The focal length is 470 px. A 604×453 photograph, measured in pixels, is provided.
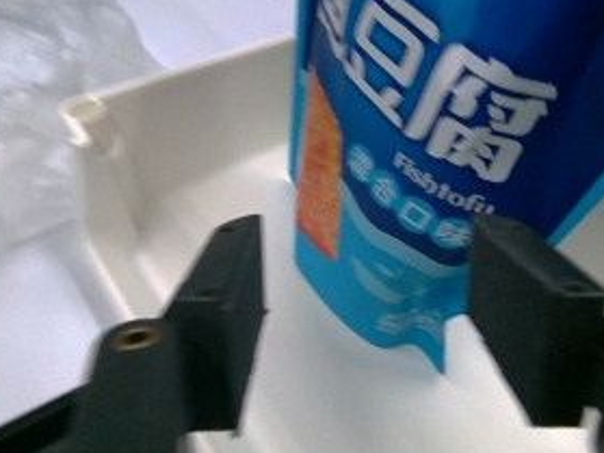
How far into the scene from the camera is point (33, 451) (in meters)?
0.06

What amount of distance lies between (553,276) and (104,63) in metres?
0.38

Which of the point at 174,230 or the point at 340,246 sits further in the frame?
the point at 174,230

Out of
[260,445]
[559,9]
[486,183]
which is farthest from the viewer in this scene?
[260,445]

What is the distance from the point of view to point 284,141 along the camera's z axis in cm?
32.5

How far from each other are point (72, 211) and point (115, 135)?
6.8 centimetres

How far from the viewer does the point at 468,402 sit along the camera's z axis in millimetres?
226

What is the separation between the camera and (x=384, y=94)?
0.15m

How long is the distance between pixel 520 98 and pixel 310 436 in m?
0.17

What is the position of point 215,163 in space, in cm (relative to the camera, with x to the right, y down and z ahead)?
(-5.4, -4.0, 30.0)

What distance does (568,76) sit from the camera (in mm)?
115

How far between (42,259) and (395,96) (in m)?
0.22

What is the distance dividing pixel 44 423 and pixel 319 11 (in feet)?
0.52

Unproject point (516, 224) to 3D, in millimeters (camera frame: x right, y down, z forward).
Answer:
(43, 0, 91)

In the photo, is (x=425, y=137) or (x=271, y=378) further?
(x=271, y=378)

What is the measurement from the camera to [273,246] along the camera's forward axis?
27.8 centimetres

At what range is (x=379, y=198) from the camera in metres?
0.17

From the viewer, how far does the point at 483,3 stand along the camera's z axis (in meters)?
0.11

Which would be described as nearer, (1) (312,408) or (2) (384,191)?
(2) (384,191)

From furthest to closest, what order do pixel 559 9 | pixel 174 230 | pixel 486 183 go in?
pixel 174 230 > pixel 486 183 > pixel 559 9

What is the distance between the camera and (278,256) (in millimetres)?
273

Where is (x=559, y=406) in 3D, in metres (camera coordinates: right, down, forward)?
(0.042, 0.029, 0.074)

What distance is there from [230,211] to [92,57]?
193mm
